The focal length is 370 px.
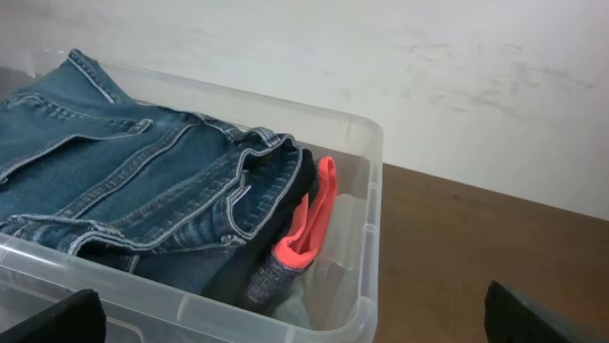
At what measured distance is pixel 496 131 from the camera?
0.574 metres

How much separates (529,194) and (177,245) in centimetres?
58.1

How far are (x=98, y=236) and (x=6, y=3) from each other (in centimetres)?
77.0

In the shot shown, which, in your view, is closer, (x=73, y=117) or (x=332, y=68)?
(x=73, y=117)

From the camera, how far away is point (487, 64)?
53.8 cm

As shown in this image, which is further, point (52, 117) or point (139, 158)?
point (52, 117)

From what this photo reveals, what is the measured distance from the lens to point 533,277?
0.429 metres

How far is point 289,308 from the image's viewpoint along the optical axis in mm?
241

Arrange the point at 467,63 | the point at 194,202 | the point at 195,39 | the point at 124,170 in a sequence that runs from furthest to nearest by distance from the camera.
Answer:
1. the point at 195,39
2. the point at 467,63
3. the point at 124,170
4. the point at 194,202

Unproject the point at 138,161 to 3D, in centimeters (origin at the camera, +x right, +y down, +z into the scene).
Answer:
(-12.4, -0.8, 26.8)

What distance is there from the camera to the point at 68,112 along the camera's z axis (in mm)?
324

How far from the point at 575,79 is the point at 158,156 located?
0.550 metres

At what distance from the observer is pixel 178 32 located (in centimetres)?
61.4

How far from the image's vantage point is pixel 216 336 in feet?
0.442

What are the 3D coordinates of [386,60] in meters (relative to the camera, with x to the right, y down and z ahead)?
(0.122, -0.166, 0.565)

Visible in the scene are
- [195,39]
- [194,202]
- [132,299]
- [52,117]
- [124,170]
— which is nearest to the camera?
[132,299]

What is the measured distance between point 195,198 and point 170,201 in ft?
0.053

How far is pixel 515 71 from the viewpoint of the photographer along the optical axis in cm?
53.5

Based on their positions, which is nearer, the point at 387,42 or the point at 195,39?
the point at 387,42

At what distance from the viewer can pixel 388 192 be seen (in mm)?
544

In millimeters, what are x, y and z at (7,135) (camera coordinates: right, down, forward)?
(-246, -30, 287)

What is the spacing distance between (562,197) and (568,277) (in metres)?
0.199

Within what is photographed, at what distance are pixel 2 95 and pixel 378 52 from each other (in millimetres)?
478
